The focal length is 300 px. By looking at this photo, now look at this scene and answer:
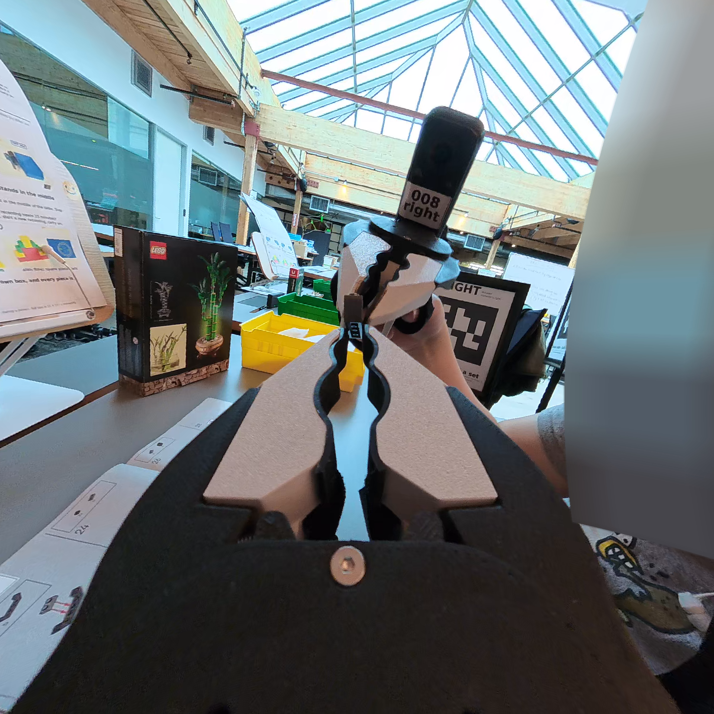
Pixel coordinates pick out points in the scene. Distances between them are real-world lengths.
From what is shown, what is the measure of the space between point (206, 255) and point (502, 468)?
586 mm

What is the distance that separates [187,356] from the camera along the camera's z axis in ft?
1.816

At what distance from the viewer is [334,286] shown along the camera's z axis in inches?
8.74

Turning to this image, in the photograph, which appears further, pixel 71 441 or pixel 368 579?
pixel 71 441

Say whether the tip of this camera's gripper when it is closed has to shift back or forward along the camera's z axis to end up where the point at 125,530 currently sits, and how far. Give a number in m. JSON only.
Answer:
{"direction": "back", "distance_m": 0.094}

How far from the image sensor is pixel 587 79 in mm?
4886

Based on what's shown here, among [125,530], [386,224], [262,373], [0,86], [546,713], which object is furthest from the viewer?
[262,373]

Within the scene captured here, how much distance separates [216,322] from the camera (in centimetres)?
59.4

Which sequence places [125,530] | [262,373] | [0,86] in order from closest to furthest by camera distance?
[125,530] → [0,86] → [262,373]

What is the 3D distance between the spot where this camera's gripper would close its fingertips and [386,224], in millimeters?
132

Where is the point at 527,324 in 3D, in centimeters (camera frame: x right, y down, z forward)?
(68.0, -13.0, 119.3)

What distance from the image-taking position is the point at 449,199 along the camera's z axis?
0.242 meters

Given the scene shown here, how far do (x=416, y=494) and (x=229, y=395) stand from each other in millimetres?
566

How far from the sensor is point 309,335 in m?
0.869

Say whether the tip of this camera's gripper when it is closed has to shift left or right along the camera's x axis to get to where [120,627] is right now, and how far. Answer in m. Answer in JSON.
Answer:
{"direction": "left", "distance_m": 0.034}

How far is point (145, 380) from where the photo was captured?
49.1cm

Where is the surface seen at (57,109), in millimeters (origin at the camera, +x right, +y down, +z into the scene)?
(-3728, -3084, 3733)

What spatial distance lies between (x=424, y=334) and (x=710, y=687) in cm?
29.6

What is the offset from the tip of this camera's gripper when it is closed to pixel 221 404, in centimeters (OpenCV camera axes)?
(-23.9, 9.9, 37.7)

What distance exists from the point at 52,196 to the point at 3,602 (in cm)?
44.6

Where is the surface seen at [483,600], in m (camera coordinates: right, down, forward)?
(0.019, 0.037, 0.046)

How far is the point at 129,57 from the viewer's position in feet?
14.372

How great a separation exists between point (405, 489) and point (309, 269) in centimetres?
258.0

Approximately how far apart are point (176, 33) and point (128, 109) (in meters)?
1.287

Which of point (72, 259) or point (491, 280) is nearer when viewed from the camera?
point (72, 259)

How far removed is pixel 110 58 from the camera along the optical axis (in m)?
4.134

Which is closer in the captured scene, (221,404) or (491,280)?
(221,404)
